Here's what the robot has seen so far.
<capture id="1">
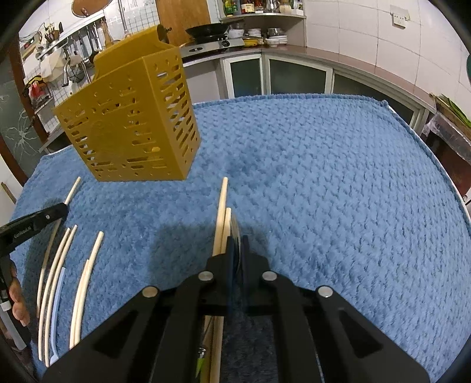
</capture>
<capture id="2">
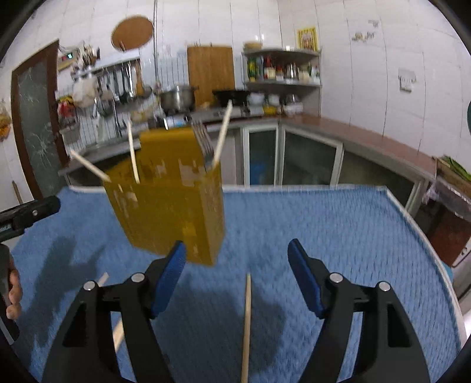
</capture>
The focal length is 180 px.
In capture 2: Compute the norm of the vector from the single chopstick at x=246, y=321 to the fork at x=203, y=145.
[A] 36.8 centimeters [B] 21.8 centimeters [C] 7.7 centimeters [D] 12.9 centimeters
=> [B] 21.8 centimeters
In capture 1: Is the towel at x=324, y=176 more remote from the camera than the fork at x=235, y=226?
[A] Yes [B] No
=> [A] Yes
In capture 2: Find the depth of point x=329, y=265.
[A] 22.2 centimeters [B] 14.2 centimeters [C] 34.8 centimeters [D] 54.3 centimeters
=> [A] 22.2 centimeters
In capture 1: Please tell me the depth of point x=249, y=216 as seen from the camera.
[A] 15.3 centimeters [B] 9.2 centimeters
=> [A] 15.3 centimeters
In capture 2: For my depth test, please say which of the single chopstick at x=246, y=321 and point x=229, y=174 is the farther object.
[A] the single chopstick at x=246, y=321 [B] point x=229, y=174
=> [B] point x=229, y=174
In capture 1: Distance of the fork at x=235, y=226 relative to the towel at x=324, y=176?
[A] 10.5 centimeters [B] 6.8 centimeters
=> [A] 10.5 centimeters
